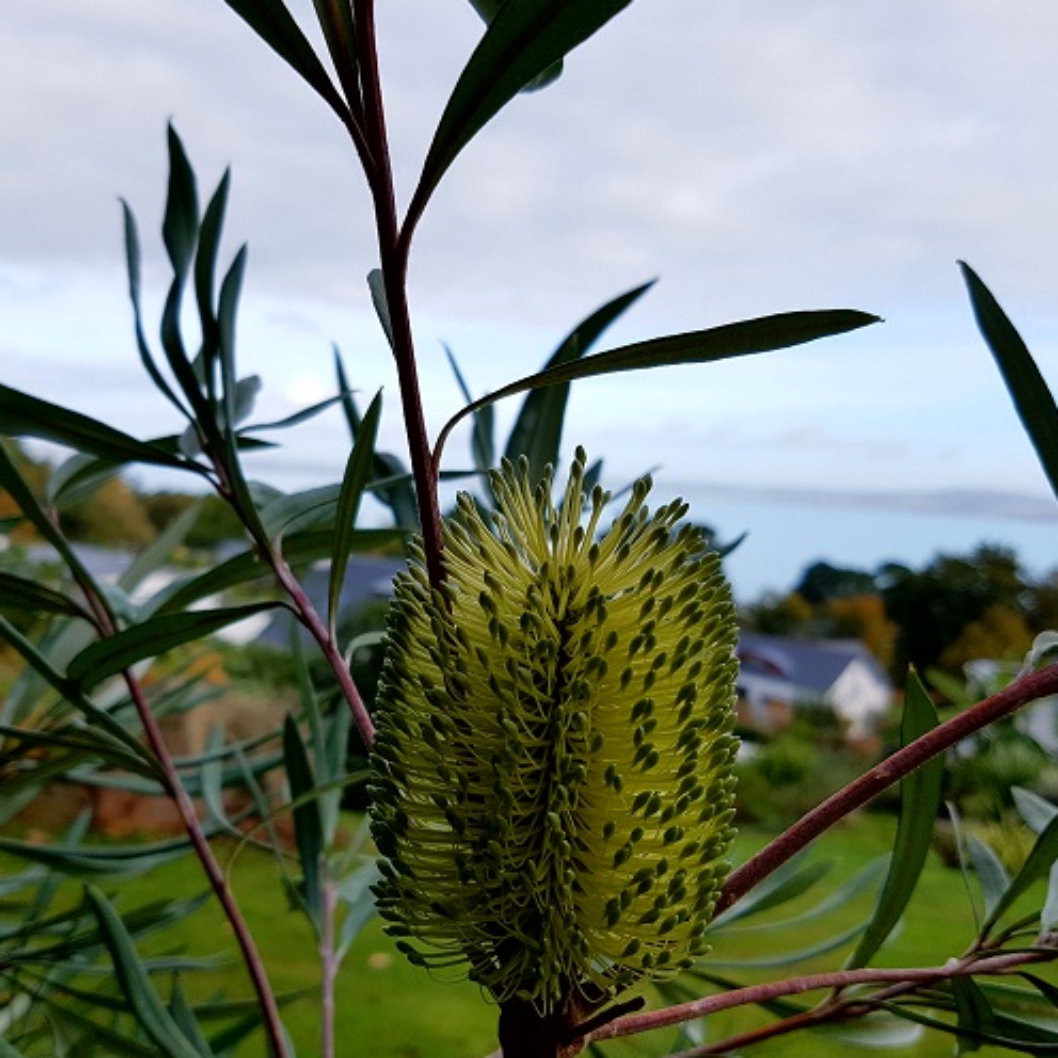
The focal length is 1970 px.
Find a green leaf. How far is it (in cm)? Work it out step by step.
Position in the image: (681, 353)
Endpoints: (442, 429), (877, 318)
Size in the image = sqrt((877 - 442)^2 + (429 - 318)^2) = 449 px
Actual size: about 8.4 cm
Distance from the camera = focal length * actual size / size in the image = 1970 * 8.4 / 449 = 36.9 cm
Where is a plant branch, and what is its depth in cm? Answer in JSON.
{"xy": [786, 1024], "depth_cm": 38.4}
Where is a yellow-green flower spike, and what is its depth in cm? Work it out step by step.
Position in the image: (555, 745)
Endpoints: (538, 1010), (581, 451)
Size in the image = sqrt((581 - 538)^2 + (1010 - 451)^2) = 561 px
Actual size: about 10.5 cm
Distance from the camera = focal length * actual size / size in the image = 1970 * 10.5 / 561 = 36.9 cm
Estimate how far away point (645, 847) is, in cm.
37.1
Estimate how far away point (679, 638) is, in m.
0.371
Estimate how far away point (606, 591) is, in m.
0.373
